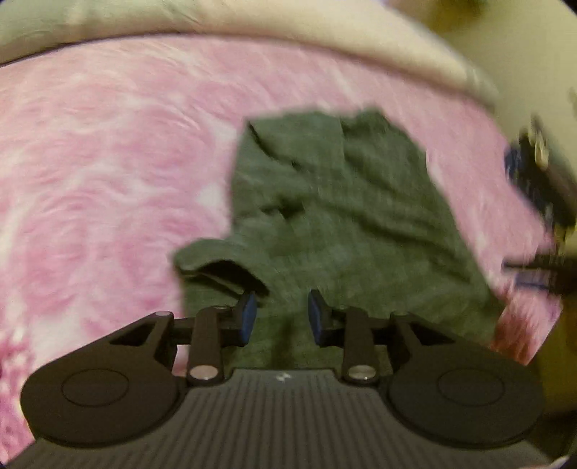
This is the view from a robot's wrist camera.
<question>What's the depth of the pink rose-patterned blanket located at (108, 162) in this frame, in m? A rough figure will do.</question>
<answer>0.24 metres</answer>
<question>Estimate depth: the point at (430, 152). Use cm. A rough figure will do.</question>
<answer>44 centimetres</answer>
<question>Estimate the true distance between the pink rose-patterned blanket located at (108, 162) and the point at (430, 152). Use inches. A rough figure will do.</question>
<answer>20 inches</answer>
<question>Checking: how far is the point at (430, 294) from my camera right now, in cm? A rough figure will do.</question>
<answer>24 centimetres</answer>
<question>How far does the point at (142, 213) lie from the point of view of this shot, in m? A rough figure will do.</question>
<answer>0.23 metres</answer>
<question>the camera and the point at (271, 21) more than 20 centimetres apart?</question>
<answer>Yes</answer>
